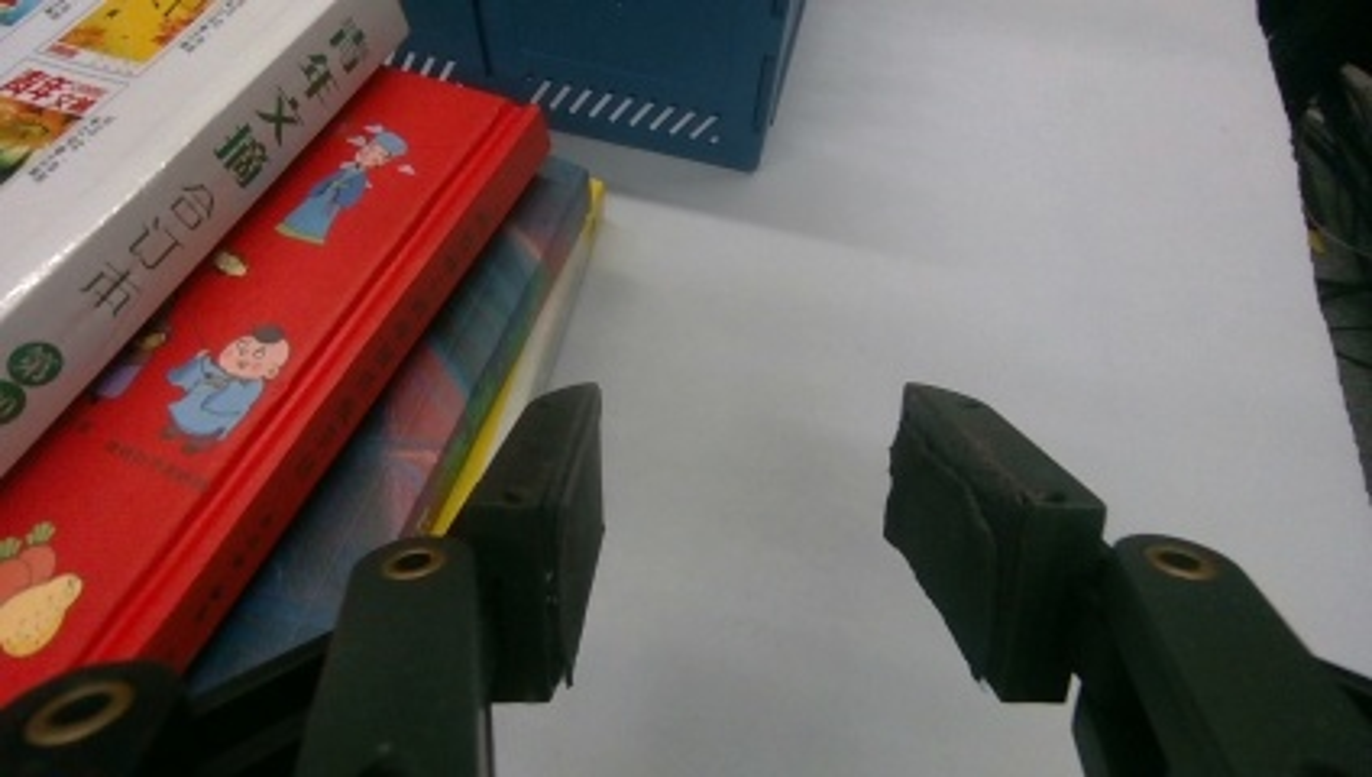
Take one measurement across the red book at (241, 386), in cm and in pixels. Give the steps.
Physical span: about 4.0 cm
Endpoints: (153, 324), (333, 451)
Span in pixels = sqrt((333 - 153)^2 + (451 - 324)^2) = 220 px
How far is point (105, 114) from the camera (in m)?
0.124
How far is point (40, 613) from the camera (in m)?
0.099
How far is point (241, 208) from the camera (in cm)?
13.2
